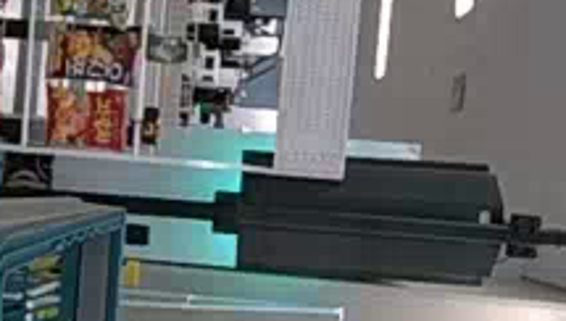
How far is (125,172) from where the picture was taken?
2289mm

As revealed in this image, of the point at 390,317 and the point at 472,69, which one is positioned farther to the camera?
the point at 472,69

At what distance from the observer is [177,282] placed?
2.240 metres

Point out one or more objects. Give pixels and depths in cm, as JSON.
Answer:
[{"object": "basket", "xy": [53, 230], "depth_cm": 32.2}]

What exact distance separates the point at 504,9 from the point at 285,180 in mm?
2916

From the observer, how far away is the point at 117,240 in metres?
0.523

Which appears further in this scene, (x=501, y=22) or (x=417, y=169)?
(x=501, y=22)

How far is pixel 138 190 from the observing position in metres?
2.280

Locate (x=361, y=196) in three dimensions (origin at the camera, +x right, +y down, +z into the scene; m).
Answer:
(0.207, 0.098, 1.588)

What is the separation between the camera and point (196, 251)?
2.272 meters

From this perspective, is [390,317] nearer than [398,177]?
No

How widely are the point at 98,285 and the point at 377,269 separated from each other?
119.4 centimetres

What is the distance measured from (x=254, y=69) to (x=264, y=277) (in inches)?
131.37

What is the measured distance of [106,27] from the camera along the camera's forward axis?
5.092 ft

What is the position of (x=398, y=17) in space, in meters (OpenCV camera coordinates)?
(1.128, -1.427, 6.032)

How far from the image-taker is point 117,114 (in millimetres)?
1538

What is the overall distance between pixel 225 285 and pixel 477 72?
2675mm

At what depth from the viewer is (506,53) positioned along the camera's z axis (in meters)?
3.806
